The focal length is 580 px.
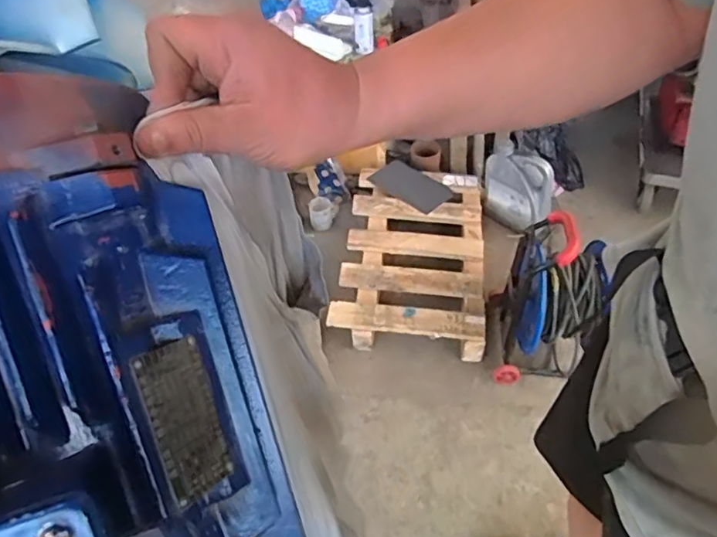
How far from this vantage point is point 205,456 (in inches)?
12.05

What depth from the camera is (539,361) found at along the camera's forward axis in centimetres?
170.0

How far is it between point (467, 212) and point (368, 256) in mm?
397

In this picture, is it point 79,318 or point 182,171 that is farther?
point 182,171

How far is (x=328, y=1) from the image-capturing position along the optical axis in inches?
91.88

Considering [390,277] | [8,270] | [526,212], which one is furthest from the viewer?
[526,212]

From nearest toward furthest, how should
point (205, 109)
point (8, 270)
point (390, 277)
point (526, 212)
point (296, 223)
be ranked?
point (8, 270), point (205, 109), point (296, 223), point (390, 277), point (526, 212)

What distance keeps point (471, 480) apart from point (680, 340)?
1.240 m

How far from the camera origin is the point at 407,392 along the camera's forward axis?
1.685 m

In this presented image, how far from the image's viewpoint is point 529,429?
157.4cm

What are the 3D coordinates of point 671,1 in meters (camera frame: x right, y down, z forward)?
(0.199, -0.170, 0.366)

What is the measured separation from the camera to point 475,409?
5.279 ft

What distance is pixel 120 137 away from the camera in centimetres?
30.6

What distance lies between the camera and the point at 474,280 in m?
1.803

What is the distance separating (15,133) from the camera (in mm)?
299

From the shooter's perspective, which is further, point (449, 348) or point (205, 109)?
point (449, 348)

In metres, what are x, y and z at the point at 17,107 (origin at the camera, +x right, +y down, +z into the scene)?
(-0.175, -0.083, 0.305)

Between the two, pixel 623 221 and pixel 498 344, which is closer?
pixel 498 344

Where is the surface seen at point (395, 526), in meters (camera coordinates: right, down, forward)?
(0.088, 0.601, 1.342)

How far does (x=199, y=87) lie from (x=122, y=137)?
0.264 ft

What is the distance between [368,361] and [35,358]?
1491 millimetres

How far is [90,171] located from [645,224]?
6.971ft

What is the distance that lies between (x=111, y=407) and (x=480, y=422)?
1.411 m
